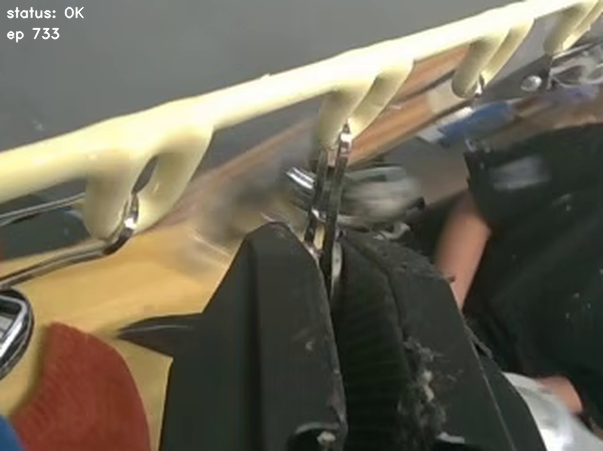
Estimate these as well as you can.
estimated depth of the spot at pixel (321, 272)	8.0 centimeters
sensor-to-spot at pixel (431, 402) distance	6.5 centimeters
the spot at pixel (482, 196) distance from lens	99.0 centimeters
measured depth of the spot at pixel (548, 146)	97.6 centimeters
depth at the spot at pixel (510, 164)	98.0 centimeters
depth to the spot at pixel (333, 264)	8.7 centimeters
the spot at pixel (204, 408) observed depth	6.4 centimeters
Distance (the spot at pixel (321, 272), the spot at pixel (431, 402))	2.1 centimeters
